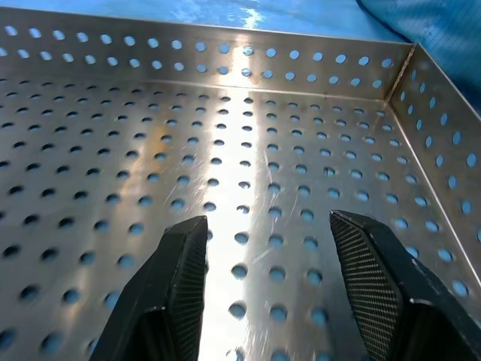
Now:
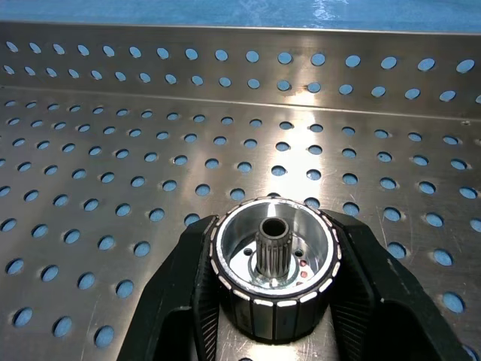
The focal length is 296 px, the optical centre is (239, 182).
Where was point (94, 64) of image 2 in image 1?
[43, 46]
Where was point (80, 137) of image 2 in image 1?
[33, 105]
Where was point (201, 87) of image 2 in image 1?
[140, 69]
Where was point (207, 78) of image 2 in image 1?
[145, 61]
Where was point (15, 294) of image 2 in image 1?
out of view
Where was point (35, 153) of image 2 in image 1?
out of view
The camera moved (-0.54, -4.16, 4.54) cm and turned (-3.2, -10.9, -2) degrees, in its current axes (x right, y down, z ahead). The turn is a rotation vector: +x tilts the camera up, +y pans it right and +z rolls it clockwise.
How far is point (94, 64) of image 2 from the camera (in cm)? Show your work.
Same point in image 1: (43, 46)
Lens distortion: small
With the camera's turn undone = (43, 46) rotated by (3.2, 10.9, 2) degrees = (116, 35)
Shift in y = 35 - 64 = -29 px
Pixels from centre = 35 - 182 = -147 px
Depth = (focal length * move down - pixels from centre * move ahead) / shift = (296 * (-4.16) - (-147) * 4.54) / (-29) = (-1231.36 - (-667.38)) / (-29) = -563.98 / (-29) = 19.4 cm
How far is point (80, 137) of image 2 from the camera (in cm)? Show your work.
Same point in image 1: (33, 105)
Lens distortion: small
With the camera's turn undone = (33, 105) rotated by (3.2, 10.9, 2) degrees = (108, 90)
Shift in y = 90 - 137 = -47 px
Pixels from centre = 90 - 182 = -92 px
Depth = (focal length * move down - pixels from centre * move ahead) / shift = (296 * (-4.16) - (-92) * 4.54) / (-47) = (-1231.36 - (-417.68)) / (-47) = -813.68 / (-47) = 17.3 cm
